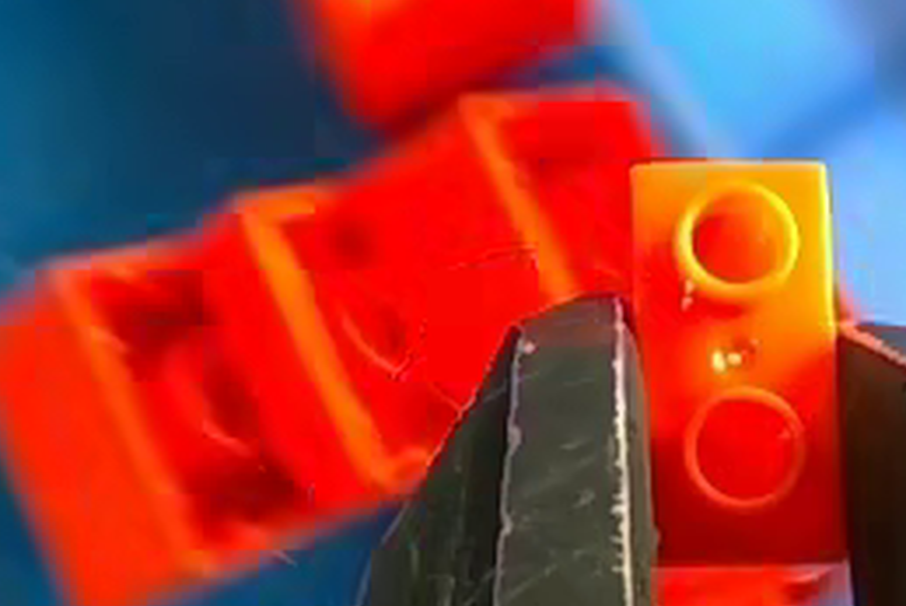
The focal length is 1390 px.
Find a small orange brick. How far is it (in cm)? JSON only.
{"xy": [739, 362], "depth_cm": 10.7}
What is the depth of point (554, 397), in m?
0.087
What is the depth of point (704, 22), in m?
0.175
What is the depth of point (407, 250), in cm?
13.7
